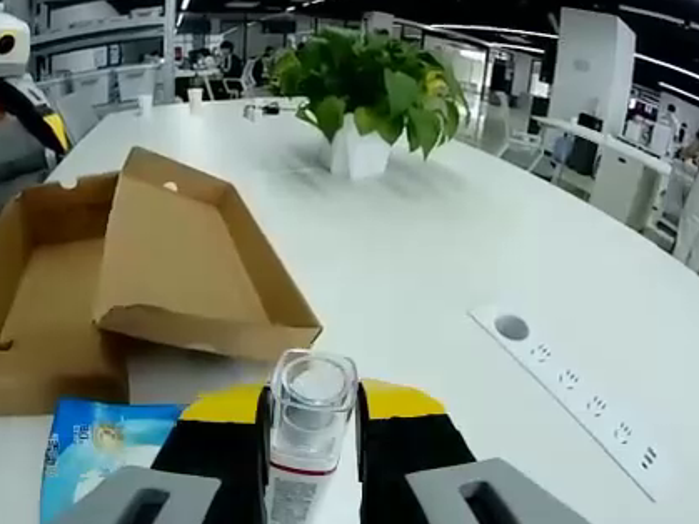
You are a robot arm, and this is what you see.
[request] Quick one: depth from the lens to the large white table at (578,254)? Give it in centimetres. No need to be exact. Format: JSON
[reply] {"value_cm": 50}
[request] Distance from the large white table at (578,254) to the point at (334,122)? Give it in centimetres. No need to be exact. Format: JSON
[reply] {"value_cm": 46}
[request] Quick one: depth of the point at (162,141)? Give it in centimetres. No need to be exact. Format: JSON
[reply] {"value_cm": 83}
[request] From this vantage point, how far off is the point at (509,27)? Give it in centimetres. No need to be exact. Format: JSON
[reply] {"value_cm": 437}
